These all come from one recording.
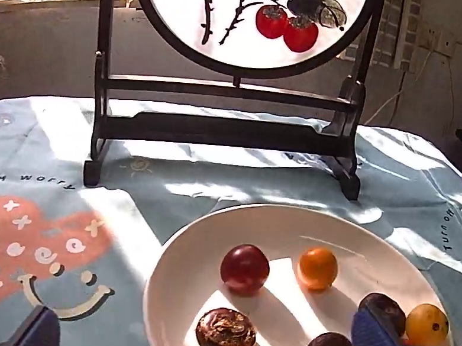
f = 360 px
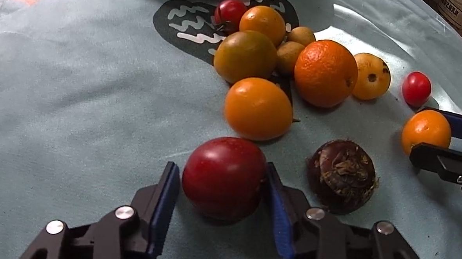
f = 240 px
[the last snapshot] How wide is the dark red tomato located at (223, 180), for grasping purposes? 3.4 centimeters.
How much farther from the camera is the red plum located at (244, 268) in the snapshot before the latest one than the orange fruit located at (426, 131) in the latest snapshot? 17.6 centimeters.
